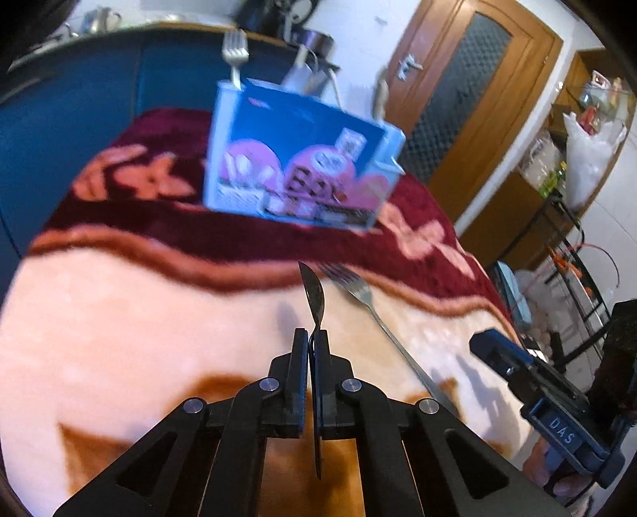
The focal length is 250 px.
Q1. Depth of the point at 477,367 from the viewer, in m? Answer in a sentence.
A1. The distance between the lens and the point at 477,367 is 0.189 m.

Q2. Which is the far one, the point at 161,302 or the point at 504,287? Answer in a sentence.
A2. Between the point at 161,302 and the point at 504,287, the greater distance from the camera belongs to the point at 504,287.

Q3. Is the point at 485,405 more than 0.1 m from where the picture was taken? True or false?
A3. true

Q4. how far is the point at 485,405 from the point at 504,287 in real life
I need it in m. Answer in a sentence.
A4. The actual distance between the point at 504,287 and the point at 485,405 is close to 0.447 m.

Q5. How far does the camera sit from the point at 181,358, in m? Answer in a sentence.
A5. In camera coordinates, the point at 181,358 has a depth of 0.122 m.

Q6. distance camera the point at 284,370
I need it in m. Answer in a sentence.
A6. From the look of it, the point at 284,370 is 0.090 m from the camera.

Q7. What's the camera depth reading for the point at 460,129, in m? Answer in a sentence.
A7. The distance between the lens and the point at 460,129 is 1.062 m.

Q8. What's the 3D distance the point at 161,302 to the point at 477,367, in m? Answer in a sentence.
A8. A string stretched from the point at 161,302 to the point at 477,367 would measure 0.276 m.

